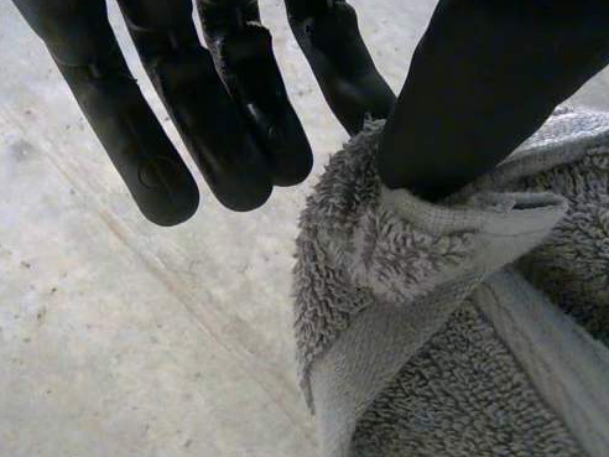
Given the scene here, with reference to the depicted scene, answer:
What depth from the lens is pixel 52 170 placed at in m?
0.82

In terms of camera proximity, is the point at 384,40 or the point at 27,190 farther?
the point at 384,40

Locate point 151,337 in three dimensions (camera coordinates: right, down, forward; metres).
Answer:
(-0.228, 0.162, 0.723)

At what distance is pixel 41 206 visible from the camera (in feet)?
2.58

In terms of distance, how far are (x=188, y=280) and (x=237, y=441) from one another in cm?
25.2

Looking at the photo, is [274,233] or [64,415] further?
[274,233]

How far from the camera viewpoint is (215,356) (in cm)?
72.8

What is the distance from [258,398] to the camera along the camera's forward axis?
0.71m

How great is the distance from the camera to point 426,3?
122.8 cm

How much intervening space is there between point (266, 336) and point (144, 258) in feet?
0.77

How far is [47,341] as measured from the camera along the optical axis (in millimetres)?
691

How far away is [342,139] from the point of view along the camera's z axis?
0.98 meters

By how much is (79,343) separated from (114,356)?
2.11 inches

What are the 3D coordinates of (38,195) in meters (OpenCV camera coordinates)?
(-0.442, -0.056, 0.796)

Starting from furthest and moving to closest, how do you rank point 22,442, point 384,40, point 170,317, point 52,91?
point 384,40 > point 52,91 > point 170,317 > point 22,442

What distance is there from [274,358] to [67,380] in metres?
0.29

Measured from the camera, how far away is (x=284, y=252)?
2.739ft

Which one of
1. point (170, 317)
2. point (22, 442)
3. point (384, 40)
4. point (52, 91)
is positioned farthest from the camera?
point (384, 40)

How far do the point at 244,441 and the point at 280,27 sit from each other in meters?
0.88

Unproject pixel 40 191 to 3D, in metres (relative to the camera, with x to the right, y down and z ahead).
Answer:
(-0.442, -0.062, 0.800)

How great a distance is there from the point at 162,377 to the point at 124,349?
70 mm

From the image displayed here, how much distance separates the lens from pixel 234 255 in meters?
0.81

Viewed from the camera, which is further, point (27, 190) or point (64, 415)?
point (27, 190)
